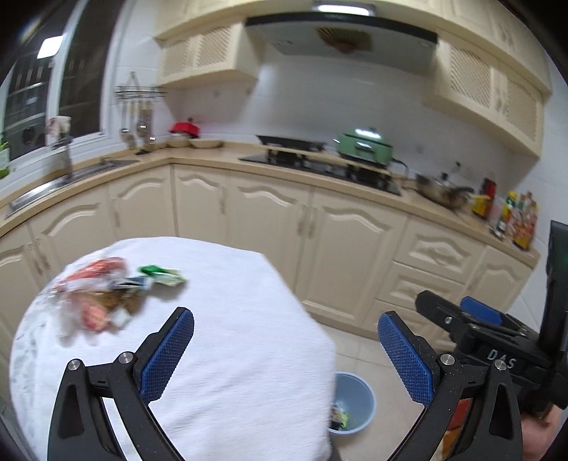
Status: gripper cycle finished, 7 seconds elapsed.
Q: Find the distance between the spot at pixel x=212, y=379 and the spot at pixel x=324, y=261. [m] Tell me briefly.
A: approx 0.97 m
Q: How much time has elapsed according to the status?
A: 7 seconds
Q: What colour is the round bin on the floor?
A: The bin on the floor is light blue.
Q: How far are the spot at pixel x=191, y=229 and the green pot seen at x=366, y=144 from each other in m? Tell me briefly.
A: The distance is about 1.11 m.
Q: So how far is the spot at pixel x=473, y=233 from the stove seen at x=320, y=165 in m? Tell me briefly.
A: Around 0.83 m.
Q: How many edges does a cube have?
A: Twelve edges
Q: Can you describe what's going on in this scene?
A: This is a kitchen with cream cabinets that follow the walls under a long countertop, with a stove and cookware on top. In front is a table covered with a white cloth, with some crumpled packaging lying on it. Black gripper jaws with blue pads reach in from the bottom of the view.
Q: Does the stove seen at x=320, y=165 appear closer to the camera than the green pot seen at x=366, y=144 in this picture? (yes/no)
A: no
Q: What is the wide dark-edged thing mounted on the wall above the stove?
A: It is a range hood.
